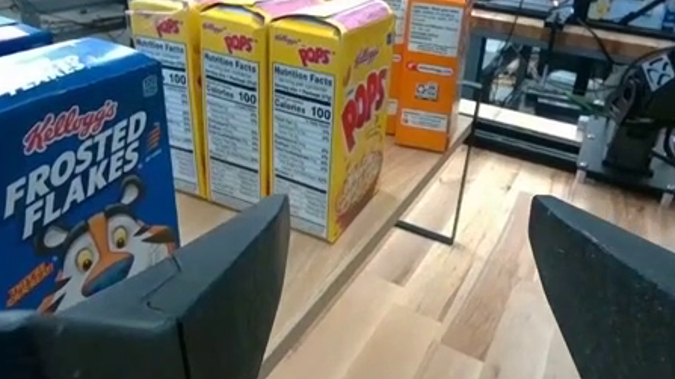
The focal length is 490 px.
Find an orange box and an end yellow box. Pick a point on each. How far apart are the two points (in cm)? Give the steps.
Orange box: pixel (440, 2), depth ≈ 34.7 cm
End yellow box: pixel (165, 8), depth ≈ 26.4 cm
Gap across the image ≈ 16.2 cm
Depth gap = 34.7 − 26.4 = 8.3 cm
Total distance = √(gap across the image² + depth gap²) = √(16.2² + 8.3²) = 18.2 cm
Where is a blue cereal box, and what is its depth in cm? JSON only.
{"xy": [27, 153], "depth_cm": 14.1}
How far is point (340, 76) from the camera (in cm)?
23.9
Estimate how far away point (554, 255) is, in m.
0.10
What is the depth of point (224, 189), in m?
0.30
